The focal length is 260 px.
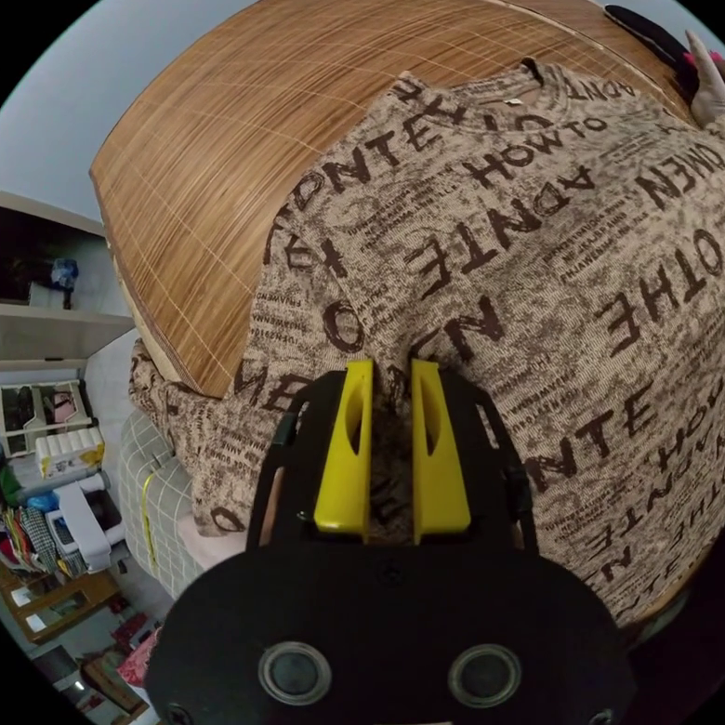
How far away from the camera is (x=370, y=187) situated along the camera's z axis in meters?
0.196

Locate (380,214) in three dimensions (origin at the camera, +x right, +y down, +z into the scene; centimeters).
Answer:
(1.2, -12.0, 19.3)

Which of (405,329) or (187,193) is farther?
(187,193)

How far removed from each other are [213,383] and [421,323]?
201 millimetres

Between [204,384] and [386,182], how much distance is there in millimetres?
252

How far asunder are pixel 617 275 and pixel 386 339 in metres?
0.210

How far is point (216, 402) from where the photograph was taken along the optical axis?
0.223 metres

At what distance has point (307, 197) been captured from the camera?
7.91 inches

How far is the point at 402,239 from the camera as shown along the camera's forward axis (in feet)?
0.619

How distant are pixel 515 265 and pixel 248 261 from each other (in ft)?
0.761

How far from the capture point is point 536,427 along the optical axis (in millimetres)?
165

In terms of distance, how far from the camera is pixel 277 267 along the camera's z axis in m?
0.209

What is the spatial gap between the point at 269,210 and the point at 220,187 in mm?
96

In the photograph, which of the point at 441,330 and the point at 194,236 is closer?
the point at 441,330

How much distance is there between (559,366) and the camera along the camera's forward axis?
16.2cm

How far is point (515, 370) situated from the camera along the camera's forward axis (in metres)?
0.170

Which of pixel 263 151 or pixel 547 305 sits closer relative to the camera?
pixel 547 305

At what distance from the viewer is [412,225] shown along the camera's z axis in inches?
7.40

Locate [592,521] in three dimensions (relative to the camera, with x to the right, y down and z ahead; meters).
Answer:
(0.202, 0.145, 0.148)

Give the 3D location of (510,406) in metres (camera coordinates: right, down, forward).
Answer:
(0.108, 0.032, 0.170)

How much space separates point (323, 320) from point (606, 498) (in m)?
0.291
